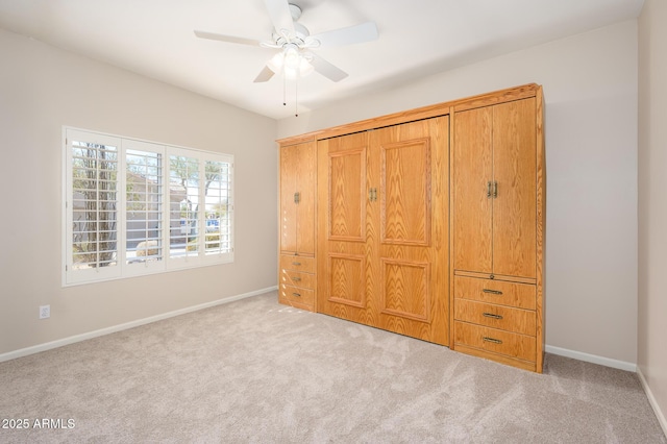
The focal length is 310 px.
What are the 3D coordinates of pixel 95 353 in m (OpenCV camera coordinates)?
(-2.07, 1.15, 2.71)

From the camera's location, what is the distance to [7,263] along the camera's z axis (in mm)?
2586

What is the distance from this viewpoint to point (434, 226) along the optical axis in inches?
113

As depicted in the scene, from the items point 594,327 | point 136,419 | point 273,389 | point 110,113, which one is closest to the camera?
point 136,419

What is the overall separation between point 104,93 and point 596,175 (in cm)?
458

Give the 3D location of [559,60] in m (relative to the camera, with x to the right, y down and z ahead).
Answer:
(1.96, -1.40, 2.70)

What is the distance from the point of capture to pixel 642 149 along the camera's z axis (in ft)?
7.44

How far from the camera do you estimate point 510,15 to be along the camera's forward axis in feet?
7.80

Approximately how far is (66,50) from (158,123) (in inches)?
37.4

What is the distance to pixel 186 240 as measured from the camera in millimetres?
3828

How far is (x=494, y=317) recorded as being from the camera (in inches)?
100

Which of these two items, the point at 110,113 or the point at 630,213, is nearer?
the point at 630,213

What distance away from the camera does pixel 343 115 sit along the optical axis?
421 centimetres

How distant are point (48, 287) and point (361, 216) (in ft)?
9.81

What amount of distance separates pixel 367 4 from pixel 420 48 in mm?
800

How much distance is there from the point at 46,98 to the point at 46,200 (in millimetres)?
914

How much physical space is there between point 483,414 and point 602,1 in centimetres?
294

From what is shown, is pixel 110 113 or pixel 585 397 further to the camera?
pixel 110 113

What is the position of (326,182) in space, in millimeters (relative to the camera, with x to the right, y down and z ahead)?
(-80, -460, 3662)

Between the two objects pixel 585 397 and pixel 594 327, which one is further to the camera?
pixel 594 327

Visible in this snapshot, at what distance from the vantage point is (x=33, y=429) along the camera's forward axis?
1742 mm

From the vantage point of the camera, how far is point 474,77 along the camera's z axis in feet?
10.3

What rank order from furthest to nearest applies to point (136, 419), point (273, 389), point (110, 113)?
point (110, 113), point (273, 389), point (136, 419)
